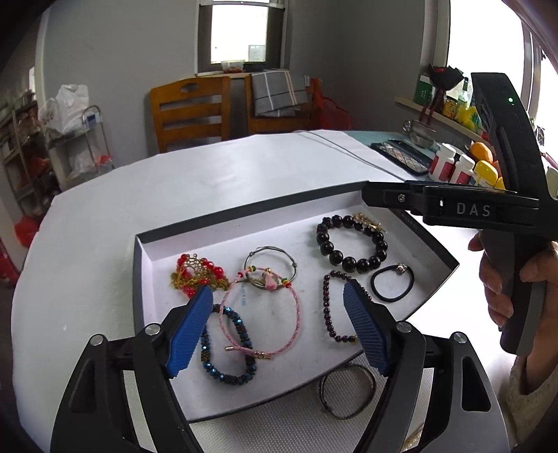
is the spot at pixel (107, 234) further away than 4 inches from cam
yep
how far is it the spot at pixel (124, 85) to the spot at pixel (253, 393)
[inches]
~49.1 inches
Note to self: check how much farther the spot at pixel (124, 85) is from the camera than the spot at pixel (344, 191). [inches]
Roughly 15.9 inches.
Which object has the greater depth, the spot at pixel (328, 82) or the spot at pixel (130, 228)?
The spot at pixel (328, 82) sits farther back.
